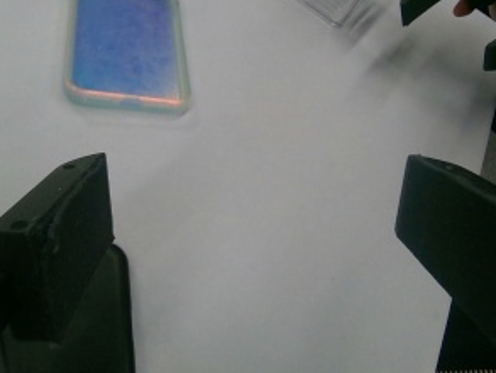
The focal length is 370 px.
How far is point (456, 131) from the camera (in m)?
0.311
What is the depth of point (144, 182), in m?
0.196
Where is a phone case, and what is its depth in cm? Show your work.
Pixel: (126, 70)
Endpoints: (70, 39), (181, 39)
Apparent span = 181 − 70 = 111 px
Real span ≈ 7.4 cm
Depth = focal length × real span ÷ apparent span = 370 × 7.4 ÷ 111 = 24.7 cm
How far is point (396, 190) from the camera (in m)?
0.252
